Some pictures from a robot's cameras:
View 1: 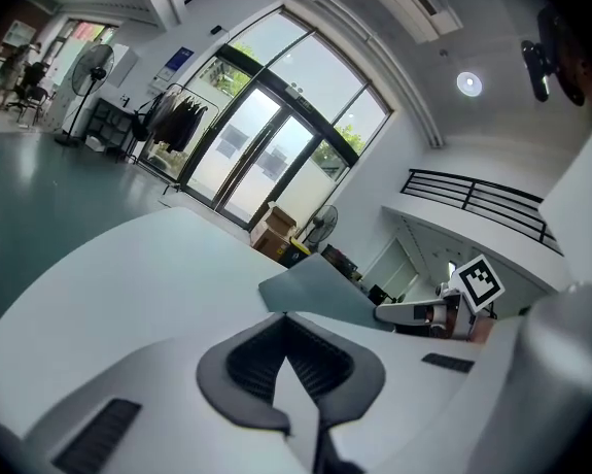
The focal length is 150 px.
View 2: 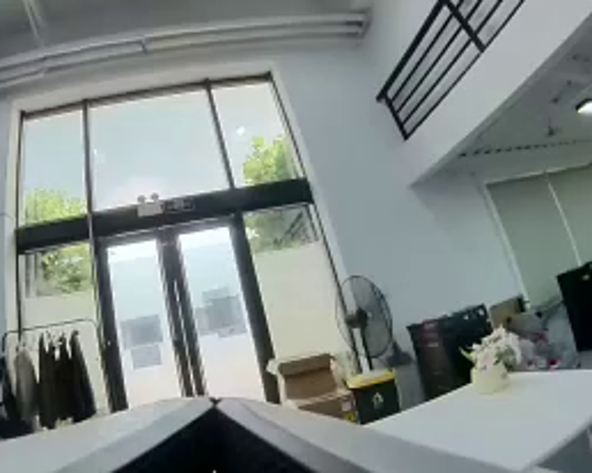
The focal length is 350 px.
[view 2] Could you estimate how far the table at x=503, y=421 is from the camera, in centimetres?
74
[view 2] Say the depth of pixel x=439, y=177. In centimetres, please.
428
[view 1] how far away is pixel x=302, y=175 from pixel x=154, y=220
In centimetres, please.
292
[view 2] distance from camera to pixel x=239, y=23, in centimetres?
383
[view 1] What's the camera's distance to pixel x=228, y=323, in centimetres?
19
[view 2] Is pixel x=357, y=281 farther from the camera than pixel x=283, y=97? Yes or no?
no
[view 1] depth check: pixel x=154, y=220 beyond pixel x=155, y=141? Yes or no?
no
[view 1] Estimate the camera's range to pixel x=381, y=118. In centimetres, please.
293
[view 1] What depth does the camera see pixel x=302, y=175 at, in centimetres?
289
